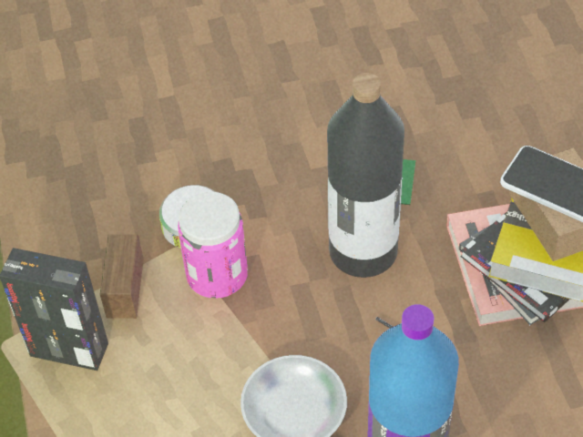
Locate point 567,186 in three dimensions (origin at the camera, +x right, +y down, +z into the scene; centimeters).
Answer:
(32.4, -3.8, 150.2)

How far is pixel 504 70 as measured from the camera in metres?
1.816

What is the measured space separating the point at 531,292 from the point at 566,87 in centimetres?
39.4

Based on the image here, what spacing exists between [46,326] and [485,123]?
66.8 centimetres

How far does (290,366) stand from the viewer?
1518 mm

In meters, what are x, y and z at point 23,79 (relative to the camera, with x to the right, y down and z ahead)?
(-0.386, -0.200, 1.837)

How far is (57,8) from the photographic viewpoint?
192.3 cm

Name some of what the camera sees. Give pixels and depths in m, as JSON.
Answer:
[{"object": "jar", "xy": [212, 244], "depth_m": 1.507}, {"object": "block", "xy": [121, 276], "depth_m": 1.556}]

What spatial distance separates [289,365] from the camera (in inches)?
59.73

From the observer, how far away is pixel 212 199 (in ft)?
5.027

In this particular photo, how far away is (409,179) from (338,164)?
268 mm

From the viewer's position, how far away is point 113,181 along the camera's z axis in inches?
67.63

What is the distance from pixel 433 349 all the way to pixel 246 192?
53.8cm

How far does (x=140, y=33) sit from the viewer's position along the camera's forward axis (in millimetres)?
1886

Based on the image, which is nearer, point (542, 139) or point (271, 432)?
point (271, 432)

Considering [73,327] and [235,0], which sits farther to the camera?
[235,0]

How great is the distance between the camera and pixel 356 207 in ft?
4.908

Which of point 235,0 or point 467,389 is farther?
point 235,0
